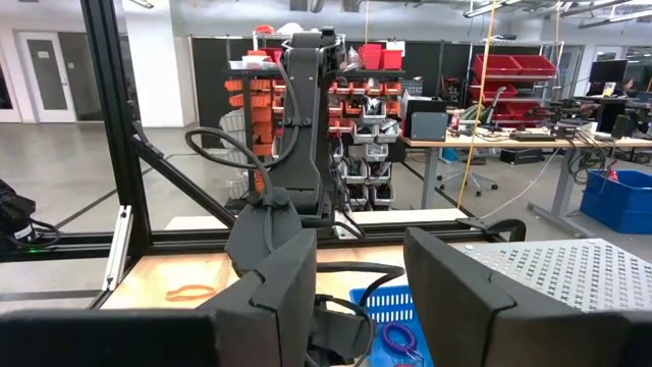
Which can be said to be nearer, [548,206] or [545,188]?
[548,206]

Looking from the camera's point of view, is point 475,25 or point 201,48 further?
point 475,25

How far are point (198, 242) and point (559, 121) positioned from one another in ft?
9.571

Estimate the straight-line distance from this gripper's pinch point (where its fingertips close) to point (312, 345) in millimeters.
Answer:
234

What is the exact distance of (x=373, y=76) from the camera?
7.052ft

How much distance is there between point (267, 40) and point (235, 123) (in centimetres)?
137.2

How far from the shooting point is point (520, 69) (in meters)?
4.237

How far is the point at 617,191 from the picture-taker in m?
2.578

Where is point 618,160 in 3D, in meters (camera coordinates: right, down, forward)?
(2.614, -0.219, 2.919)

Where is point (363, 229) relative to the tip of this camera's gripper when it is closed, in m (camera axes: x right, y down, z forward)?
(0.068, 0.081, 0.619)

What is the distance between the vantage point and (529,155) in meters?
4.219

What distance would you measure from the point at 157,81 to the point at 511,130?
4.584m

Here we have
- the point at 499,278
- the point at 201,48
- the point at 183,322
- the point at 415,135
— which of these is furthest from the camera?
the point at 201,48

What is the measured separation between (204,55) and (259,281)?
451.2 cm

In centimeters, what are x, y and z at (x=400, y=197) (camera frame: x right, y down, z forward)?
(70.0, 11.7, 313.9)

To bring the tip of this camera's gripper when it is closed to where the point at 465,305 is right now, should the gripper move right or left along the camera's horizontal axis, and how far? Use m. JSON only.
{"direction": "right", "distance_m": 0.018}

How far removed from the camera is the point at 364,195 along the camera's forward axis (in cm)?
243.9

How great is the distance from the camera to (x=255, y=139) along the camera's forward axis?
2.600 meters

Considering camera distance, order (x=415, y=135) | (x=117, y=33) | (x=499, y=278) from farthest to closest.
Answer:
(x=415, y=135) > (x=117, y=33) > (x=499, y=278)

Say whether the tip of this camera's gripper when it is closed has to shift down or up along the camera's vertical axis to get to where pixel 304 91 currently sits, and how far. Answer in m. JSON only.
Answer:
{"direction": "up", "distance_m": 0.129}

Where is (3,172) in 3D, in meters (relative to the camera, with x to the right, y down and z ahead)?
(-3.495, -0.131, 3.516)

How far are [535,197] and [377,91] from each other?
7.278ft

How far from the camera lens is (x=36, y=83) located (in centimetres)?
456.0

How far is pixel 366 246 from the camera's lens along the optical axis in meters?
0.694

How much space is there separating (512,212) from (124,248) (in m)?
3.152

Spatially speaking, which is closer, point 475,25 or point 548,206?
point 548,206

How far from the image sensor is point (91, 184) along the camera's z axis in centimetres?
326.7
